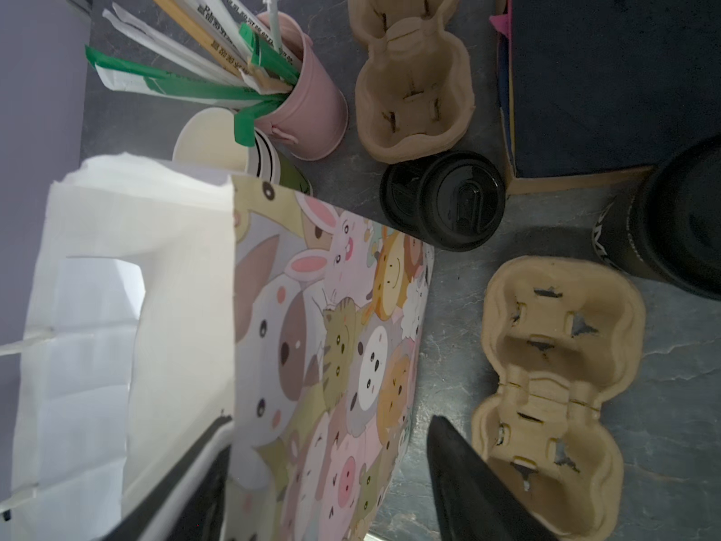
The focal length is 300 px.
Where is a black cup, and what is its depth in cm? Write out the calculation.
Location: (444, 192)
Opposite edges: (381, 201), (504, 201)
Size in pixels = 504 − 381 = 123 px
Real size ≈ 11.3 cm
Depth = focal length × real size ÷ size in pixels = 300 × 11.3 ÷ 123 = 27.6 cm
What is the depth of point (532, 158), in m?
0.248
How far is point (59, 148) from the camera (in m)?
0.596
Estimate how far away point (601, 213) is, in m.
0.273
